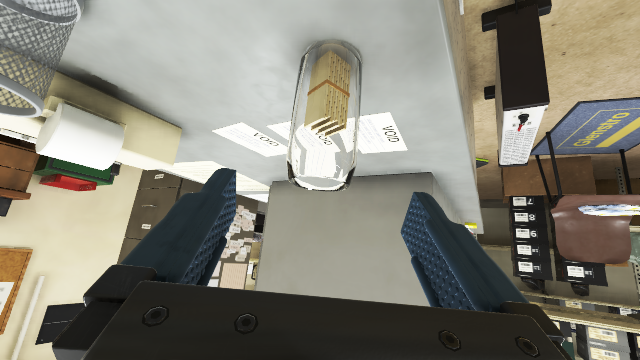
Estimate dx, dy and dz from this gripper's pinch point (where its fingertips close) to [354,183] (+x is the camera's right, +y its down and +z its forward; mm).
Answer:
(76, -5, 467)

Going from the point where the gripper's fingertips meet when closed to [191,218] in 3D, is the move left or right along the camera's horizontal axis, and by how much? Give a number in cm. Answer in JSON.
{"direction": "left", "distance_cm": 4.9}

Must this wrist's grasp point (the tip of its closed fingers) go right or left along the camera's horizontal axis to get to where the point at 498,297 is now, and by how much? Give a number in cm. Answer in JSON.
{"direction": "right", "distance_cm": 5.4}

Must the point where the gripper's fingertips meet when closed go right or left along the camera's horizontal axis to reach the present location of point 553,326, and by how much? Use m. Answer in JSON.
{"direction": "right", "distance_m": 0.063}

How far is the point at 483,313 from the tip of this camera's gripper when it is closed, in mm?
96

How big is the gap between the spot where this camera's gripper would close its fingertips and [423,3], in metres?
0.159

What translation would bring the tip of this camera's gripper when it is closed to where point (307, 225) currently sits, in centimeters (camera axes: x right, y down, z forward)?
(-3.2, 9.5, 50.0)

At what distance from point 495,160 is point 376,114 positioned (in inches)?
97.56

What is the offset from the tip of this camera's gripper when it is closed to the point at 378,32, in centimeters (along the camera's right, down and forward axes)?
(4.5, -13.2, 6.9)

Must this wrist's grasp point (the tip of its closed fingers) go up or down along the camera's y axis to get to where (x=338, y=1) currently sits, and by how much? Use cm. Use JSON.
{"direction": "up", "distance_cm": 14.1}

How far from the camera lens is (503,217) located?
12.944 feet

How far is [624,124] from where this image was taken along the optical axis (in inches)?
63.96

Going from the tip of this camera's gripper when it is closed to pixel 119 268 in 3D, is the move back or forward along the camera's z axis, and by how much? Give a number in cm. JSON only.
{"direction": "back", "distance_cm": 7.9}

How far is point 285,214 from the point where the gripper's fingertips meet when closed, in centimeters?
55.5

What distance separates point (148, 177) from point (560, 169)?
9.874 ft

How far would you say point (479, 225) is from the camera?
3.735 feet

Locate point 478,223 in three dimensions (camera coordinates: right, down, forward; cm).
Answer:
(62.9, 17.3, 109.2)

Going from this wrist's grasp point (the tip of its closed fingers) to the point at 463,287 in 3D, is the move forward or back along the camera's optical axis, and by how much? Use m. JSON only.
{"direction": "back", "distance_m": 0.060}

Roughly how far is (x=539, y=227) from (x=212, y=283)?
2426mm

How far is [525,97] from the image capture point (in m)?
0.841
